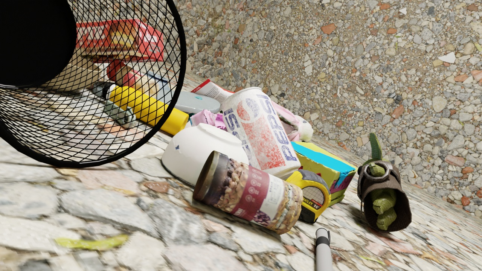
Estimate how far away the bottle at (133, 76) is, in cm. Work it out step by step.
Edge pixels: (107, 66), (156, 93)
Physical size ≈ 10.3 cm
Size in pixels = √((156 - 107)² + (93 - 66)²) = 56 px
Focal length ≈ 350 px
Distance from the camera = focal length × physical size / size in pixels = 350 × 10.3 / 56 = 64.4 cm
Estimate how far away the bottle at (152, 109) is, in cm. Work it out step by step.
Edge pixels: (107, 90), (184, 127)
Physical size ≈ 14.4 cm
Size in pixels = √((184 - 107)² + (127 - 90)²) = 85 px
Distance from the camera = focal length × physical size / size in pixels = 350 × 14.4 / 85 = 59.3 cm
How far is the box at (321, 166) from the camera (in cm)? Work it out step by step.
Edge pixels: (290, 142), (353, 176)
Physical size ≈ 13.0 cm
Size in pixels = √((353 - 290)² + (176 - 142)²) = 72 px
Distance from the camera = focal length × physical size / size in pixels = 350 × 13.0 / 72 = 63.2 cm
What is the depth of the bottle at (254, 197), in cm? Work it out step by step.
Edge pixels: (200, 173), (300, 214)
Physical size ≈ 11.5 cm
Size in pixels = √((300 - 200)² + (214 - 173)²) = 108 px
Distance from the camera = focal length × physical size / size in pixels = 350 × 11.5 / 108 = 37.3 cm
